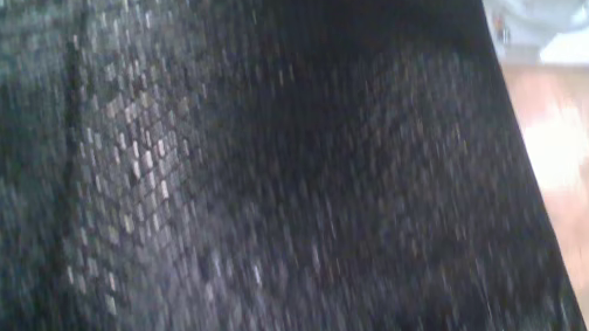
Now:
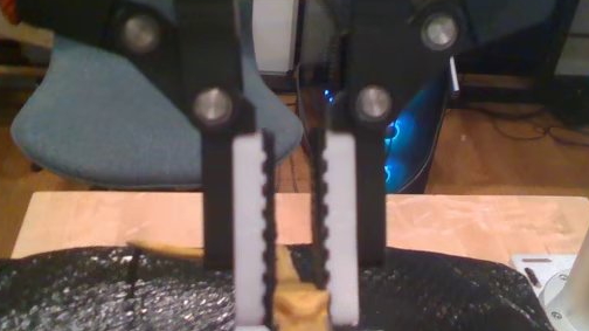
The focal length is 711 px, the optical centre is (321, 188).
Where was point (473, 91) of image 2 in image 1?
out of view
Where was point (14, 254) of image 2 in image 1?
out of view
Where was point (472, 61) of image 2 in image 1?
out of view
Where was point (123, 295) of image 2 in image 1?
out of view
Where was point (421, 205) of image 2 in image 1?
out of view
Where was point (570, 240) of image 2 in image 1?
out of view
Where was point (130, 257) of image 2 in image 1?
out of view
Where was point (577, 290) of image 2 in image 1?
out of view
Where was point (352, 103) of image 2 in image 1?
out of view
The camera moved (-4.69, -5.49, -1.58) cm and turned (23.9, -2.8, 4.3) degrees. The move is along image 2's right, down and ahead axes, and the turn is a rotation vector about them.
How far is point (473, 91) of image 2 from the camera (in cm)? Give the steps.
Match in image 1: out of view, so can't triangulate
Depth ≈ 234.3 cm
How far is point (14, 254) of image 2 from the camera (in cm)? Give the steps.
Match in image 1: out of view, so can't triangulate
Depth ≈ 64.2 cm
